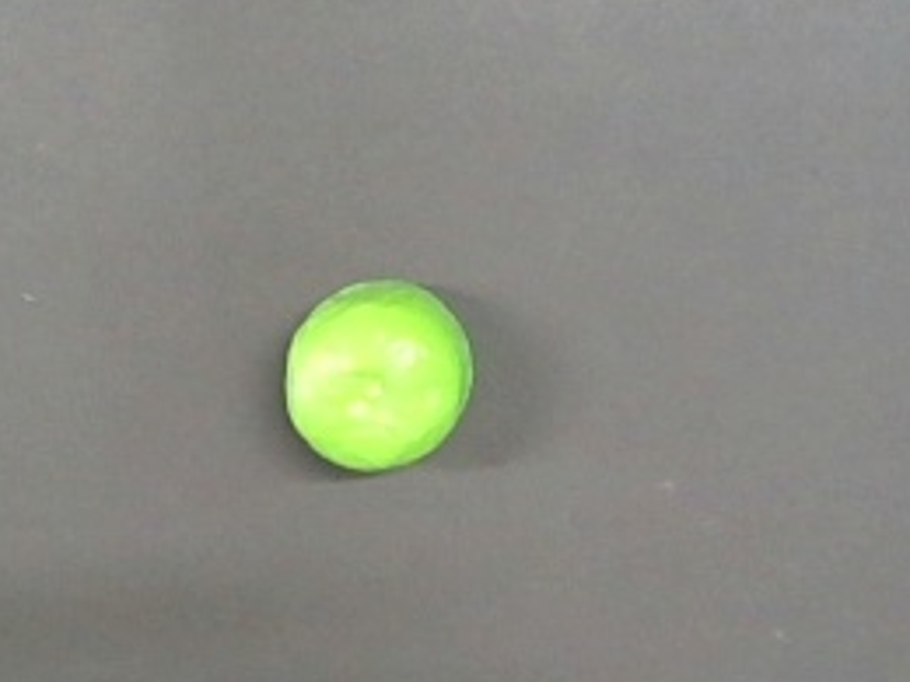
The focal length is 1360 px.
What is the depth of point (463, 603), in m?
0.613
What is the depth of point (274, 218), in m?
0.577
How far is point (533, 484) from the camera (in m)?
0.599
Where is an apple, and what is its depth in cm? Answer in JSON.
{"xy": [379, 375], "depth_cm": 51.3}
